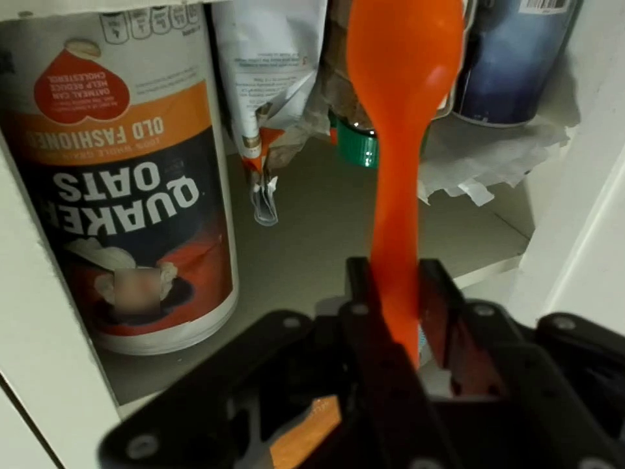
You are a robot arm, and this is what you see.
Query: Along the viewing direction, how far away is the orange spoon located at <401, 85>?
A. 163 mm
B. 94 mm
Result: A
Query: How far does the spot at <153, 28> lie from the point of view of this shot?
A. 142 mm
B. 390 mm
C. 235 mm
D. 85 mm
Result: C
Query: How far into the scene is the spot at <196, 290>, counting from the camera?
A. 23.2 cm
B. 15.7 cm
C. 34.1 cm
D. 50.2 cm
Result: C
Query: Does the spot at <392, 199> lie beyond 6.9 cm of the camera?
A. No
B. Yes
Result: B
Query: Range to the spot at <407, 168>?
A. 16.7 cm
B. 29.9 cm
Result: A
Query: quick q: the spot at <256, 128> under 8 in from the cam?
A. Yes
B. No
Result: B
